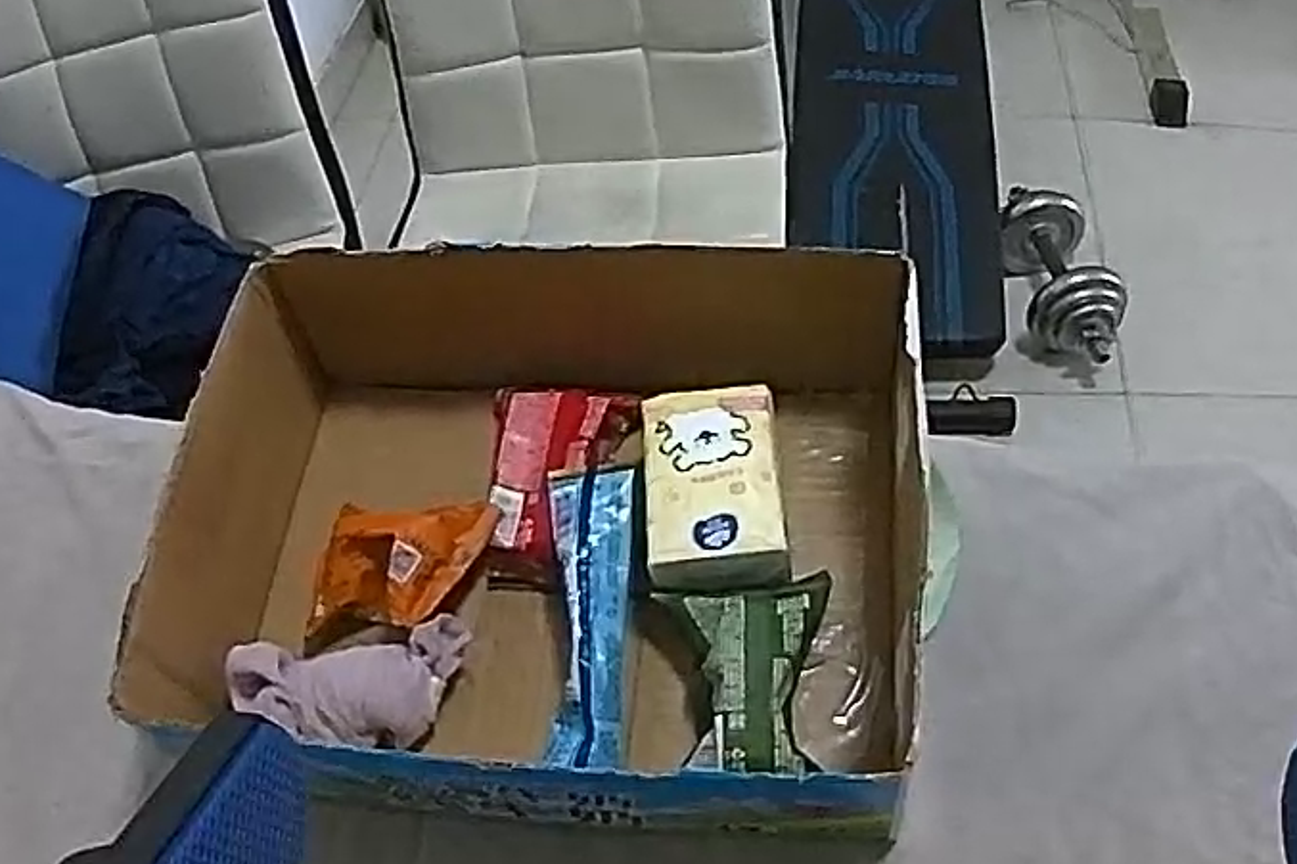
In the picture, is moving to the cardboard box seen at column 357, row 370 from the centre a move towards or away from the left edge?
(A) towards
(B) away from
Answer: (A) towards
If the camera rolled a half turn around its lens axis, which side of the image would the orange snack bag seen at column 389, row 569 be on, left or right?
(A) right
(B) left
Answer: (A) right
